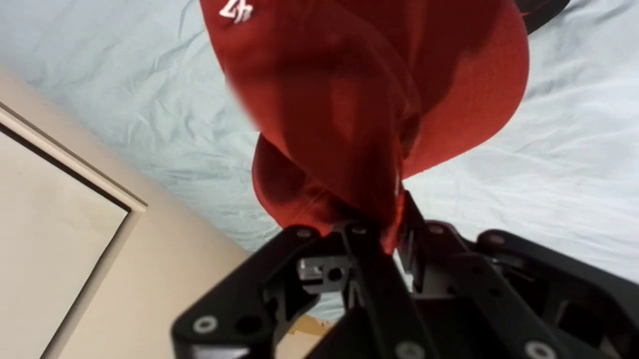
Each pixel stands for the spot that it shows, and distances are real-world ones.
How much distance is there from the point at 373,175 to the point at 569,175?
632 millimetres

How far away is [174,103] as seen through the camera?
75.9 cm

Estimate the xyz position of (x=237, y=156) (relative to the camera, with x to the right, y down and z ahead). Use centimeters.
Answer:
(-20.2, -5.7, 87.6)

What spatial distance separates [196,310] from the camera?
0.292 ft

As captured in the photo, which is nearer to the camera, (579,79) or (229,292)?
(229,292)

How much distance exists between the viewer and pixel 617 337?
90 millimetres

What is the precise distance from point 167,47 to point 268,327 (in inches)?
25.38

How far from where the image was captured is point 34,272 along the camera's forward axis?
50.68 inches

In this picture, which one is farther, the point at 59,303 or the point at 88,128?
the point at 59,303

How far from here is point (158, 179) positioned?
1.141 meters

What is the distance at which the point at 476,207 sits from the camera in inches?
30.92

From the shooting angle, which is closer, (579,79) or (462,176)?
(579,79)

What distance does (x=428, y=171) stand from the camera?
0.725 metres

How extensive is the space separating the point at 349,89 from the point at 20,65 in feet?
3.093

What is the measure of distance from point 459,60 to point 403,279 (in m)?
0.102

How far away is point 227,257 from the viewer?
1.786m

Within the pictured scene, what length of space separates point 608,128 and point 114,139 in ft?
3.489

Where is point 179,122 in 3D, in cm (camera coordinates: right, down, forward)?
(-31.8, -12.9, 81.8)

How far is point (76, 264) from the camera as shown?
1.394 m

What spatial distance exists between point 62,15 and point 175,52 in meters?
0.198

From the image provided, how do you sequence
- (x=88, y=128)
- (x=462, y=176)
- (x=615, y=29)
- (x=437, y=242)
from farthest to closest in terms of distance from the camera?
1. (x=88, y=128)
2. (x=462, y=176)
3. (x=615, y=29)
4. (x=437, y=242)

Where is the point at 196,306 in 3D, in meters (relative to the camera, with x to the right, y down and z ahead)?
(-0.031, 0.031, 0.090)

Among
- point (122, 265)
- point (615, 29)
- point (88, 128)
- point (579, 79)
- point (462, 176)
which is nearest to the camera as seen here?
point (615, 29)
